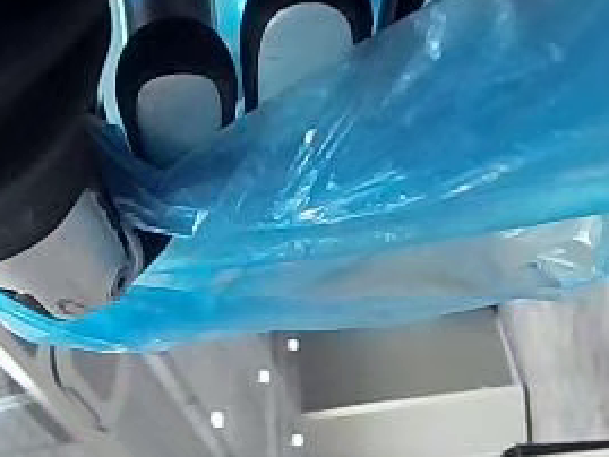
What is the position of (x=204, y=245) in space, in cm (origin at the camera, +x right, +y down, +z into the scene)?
(-1.5, 0.2, 10.2)

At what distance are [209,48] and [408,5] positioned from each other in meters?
0.030

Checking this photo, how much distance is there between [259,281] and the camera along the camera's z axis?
116mm

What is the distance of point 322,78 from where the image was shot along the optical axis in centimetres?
9.5

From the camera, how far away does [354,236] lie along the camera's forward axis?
10.0 centimetres

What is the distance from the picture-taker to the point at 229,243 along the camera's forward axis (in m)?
0.101

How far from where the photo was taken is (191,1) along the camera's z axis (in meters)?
0.099

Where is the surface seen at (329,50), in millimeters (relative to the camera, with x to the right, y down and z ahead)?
(3, -26, 103)

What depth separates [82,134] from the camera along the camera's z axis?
7.4 cm

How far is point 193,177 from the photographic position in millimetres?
95

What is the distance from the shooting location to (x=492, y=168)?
0.309 ft

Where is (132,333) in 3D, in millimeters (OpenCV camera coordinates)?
(-31, 19, 119)

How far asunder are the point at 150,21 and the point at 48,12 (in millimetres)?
43

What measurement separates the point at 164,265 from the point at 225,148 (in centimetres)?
2.5

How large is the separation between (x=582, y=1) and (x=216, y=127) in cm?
4.6

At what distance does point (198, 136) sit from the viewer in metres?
0.098
